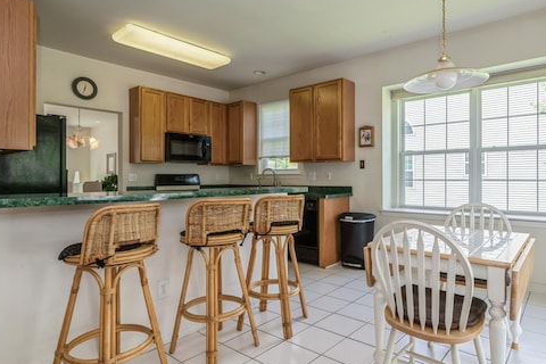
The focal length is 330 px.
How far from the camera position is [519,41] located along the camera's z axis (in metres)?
2.99

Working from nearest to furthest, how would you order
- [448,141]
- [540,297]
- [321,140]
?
[540,297]
[448,141]
[321,140]

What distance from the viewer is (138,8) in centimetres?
305

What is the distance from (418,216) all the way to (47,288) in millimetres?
3428

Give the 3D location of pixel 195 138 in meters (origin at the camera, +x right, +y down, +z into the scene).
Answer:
(-1.15, -0.66, 5.06)

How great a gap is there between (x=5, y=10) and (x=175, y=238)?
69.0 inches

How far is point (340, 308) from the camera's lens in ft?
9.18

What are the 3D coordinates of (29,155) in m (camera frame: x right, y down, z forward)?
(-1.95, -0.22, 2.81)

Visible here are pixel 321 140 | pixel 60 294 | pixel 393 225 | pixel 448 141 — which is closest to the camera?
pixel 393 225

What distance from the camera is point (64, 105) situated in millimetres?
4207

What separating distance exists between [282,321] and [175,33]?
3.01 m

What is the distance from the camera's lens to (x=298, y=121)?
4.57 m

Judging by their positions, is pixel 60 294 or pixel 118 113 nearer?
pixel 60 294

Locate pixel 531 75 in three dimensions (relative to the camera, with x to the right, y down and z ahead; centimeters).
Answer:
(260, -107, 309)

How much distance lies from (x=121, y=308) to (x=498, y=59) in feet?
12.8

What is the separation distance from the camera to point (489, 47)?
317 cm

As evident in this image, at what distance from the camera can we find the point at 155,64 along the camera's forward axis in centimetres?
458

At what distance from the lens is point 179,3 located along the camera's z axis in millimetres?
2956

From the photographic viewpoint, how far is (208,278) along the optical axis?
1962mm

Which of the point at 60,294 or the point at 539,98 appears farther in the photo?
the point at 539,98

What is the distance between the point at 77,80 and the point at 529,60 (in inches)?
199

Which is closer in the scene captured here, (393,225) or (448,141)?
(393,225)

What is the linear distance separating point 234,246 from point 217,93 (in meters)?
4.30
